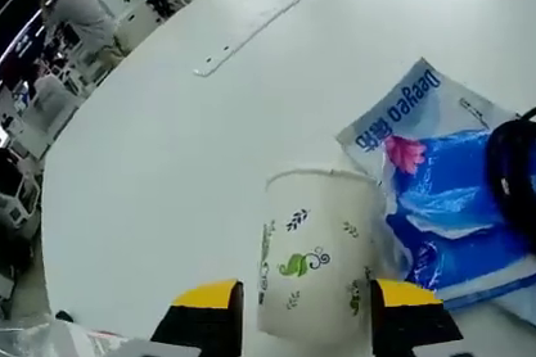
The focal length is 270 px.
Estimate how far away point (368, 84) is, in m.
0.25
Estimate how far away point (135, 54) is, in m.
0.65
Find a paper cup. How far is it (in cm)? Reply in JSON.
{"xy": [318, 261], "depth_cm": 11.1}
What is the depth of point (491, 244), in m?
0.12
